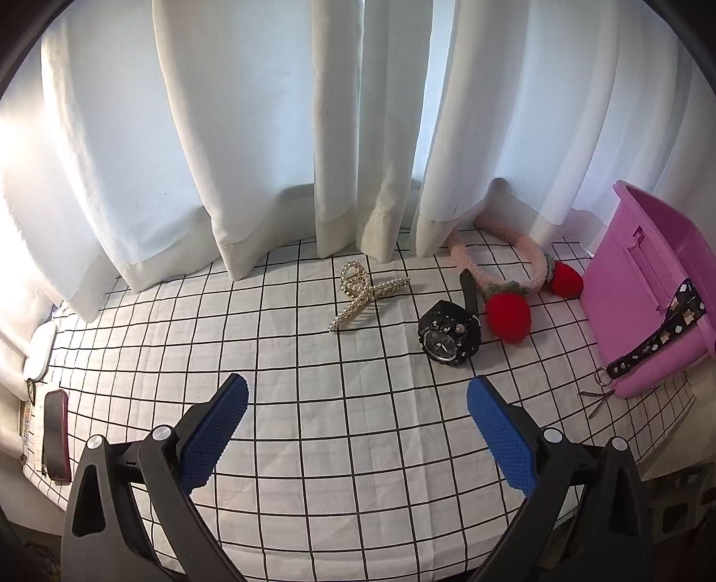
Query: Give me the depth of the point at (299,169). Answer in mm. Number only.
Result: 316
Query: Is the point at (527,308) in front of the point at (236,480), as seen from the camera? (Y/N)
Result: N
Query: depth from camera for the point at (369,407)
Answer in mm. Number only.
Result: 252
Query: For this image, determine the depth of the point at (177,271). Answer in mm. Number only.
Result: 354
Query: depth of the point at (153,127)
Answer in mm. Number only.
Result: 195
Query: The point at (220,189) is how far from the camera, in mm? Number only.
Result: 245
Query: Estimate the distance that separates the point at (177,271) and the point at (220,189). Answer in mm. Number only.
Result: 185
